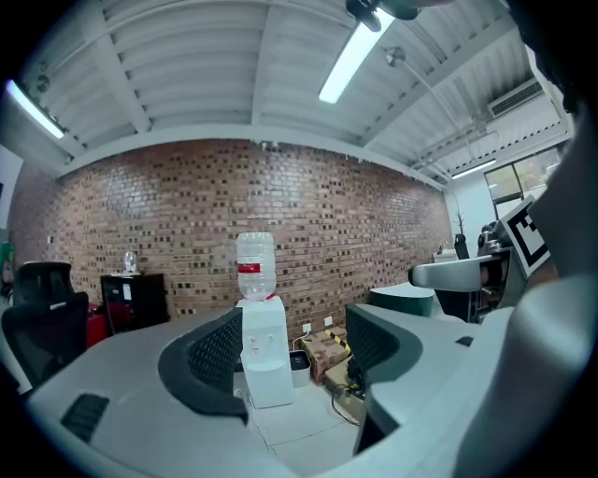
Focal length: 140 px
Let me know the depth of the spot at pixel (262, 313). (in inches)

It's about 28.9 in away.

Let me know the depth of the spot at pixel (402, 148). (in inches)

It's about 84.1 in away.

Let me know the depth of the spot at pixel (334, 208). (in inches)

It's about 62.6 in away.

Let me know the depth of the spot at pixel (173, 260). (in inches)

It's about 39.6 in away.

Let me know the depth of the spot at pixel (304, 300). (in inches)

It's about 52.7 in away.

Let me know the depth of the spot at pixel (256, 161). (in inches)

It's about 53.8 in away.

